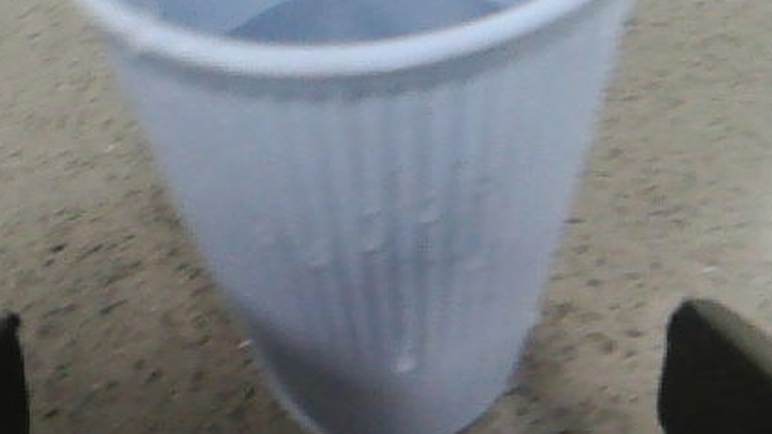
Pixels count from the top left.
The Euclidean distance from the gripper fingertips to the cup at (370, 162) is 0.030 m.
